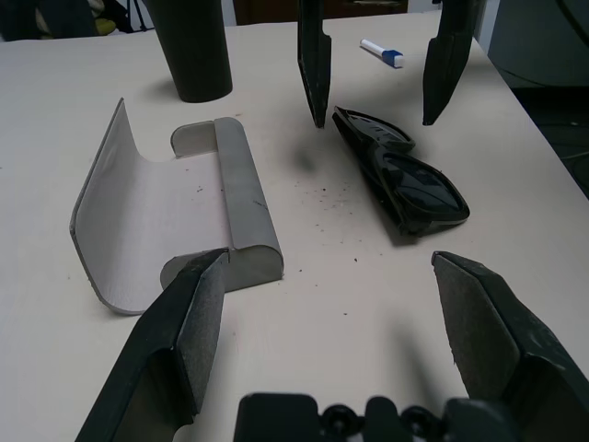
how far apart the white pen at (x=382, y=52) and the point at (x=399, y=130)
Reply in plain English. Answer: Roughly 21.1 cm in a straight line.
Check: the point at (x=310, y=206) nearer than 50 cm to camera? Answer yes or no. Answer: Yes.
Depth to the point at (x=429, y=251), please. Reply in plain English. Answer: Approximately 18.2 cm.
